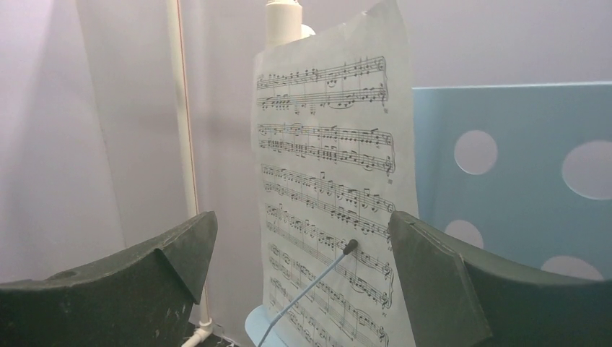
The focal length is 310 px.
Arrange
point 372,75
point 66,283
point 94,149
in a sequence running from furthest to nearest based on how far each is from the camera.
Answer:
point 94,149
point 372,75
point 66,283

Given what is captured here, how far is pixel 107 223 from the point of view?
0.909 meters

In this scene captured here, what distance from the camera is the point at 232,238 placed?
0.741 m

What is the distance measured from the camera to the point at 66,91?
29.91 inches

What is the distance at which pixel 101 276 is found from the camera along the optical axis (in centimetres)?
7.1

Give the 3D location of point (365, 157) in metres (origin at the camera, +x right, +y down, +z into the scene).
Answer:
(0.036, -0.012, 0.194)

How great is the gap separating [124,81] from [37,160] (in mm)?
278

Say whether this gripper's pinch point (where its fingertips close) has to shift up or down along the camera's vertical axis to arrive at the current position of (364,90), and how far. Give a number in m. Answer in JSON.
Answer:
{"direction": "up", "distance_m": 0.069}

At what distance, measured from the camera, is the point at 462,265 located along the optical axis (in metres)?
0.082

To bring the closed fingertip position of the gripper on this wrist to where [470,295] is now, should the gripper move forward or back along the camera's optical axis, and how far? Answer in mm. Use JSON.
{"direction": "back", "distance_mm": 73}

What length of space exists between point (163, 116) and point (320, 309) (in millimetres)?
611

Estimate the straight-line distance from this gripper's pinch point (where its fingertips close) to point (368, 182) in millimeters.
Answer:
65

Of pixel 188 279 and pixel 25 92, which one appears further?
pixel 25 92

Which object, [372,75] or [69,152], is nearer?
[372,75]

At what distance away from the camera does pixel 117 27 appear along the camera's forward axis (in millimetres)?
697

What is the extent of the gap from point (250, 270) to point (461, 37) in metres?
0.627

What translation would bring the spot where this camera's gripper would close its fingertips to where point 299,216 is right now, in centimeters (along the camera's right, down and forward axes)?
(-0.4, 1.6, 12.8)

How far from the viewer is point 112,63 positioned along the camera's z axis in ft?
2.433

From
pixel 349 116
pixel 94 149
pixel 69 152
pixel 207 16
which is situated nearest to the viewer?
pixel 349 116

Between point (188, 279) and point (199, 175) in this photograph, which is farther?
point (199, 175)

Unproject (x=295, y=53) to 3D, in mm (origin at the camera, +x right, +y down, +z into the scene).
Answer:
(-9, -95, 242)

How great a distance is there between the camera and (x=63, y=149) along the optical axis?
77.4cm

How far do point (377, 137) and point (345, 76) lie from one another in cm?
4.5

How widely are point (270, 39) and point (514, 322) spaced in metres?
0.282

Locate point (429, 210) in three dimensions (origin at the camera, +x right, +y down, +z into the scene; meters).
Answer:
(0.064, 0.018, 0.162)

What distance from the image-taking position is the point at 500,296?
0.065 m

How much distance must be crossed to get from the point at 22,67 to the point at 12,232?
373 mm
